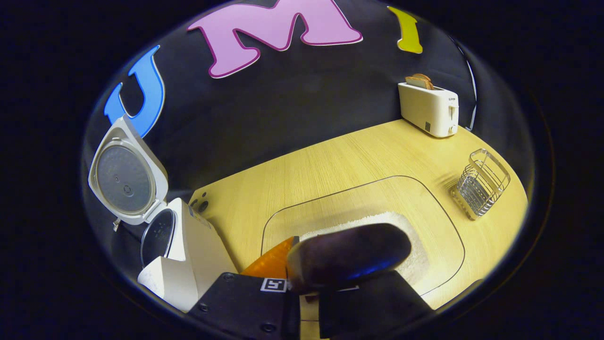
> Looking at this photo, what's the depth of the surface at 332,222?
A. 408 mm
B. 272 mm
B
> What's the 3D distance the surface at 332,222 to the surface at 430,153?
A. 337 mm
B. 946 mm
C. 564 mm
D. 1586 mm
A
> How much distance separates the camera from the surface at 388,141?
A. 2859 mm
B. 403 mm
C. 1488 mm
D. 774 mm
B
